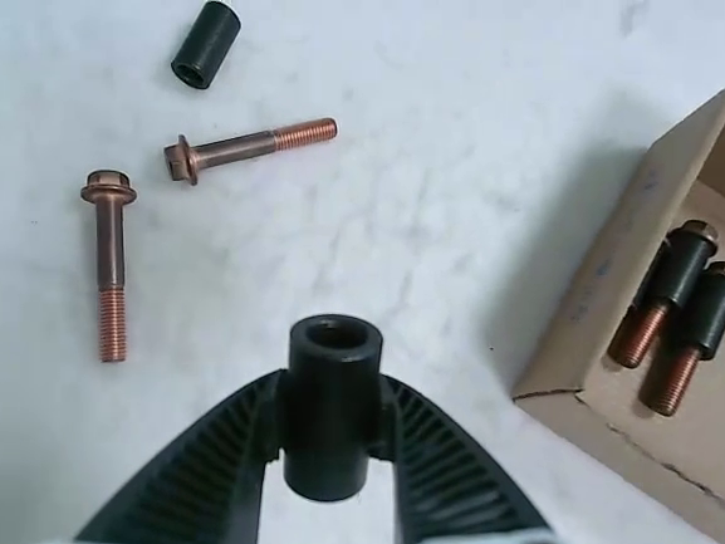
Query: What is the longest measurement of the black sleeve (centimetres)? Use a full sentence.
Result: A ruler laid along the black sleeve would read about 4.2 centimeters.
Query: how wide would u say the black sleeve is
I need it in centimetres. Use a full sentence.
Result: The black sleeve is roughly 2.4 centimeters across.
